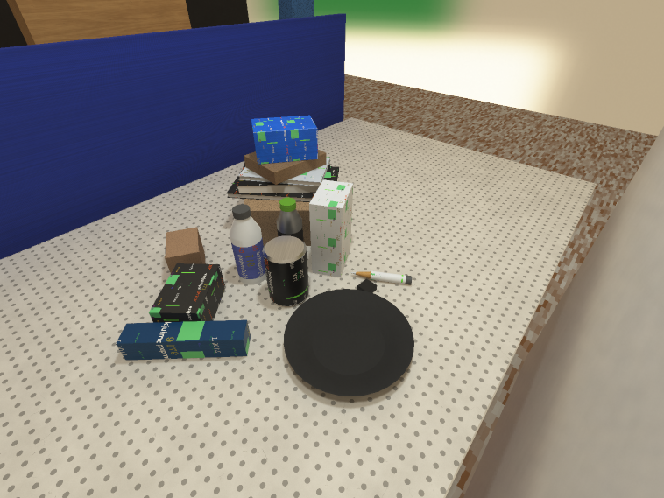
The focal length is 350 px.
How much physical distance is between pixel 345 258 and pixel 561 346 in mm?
468

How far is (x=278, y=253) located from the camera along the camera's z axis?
576 millimetres

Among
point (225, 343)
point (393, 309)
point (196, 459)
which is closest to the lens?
point (196, 459)

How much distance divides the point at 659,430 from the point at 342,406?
1.177ft

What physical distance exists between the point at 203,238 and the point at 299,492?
1.815 ft

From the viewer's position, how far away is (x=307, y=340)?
1.856ft

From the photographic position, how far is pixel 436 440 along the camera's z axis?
0.450 meters

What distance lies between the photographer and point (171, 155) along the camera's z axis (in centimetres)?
97.5

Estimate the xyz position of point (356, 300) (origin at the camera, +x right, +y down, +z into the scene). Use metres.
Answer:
(0.044, 0.092, 0.623)

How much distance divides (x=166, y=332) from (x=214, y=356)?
0.080 metres

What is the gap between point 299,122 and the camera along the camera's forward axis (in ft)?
2.372

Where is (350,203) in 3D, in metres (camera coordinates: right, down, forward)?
(0.036, -0.088, 0.668)

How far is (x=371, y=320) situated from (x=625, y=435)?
0.391 metres

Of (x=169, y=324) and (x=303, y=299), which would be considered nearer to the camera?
(x=169, y=324)

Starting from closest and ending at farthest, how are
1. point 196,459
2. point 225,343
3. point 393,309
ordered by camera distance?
point 196,459
point 225,343
point 393,309

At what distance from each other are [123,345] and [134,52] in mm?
678

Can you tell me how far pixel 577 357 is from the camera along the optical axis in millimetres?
492

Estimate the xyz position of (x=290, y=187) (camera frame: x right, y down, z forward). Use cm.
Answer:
(-8.8, -13.0, 73.7)

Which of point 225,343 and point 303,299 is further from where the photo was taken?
point 303,299

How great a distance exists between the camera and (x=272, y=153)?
0.709 metres

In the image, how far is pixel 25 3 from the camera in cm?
128.9

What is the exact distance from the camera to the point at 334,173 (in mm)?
817
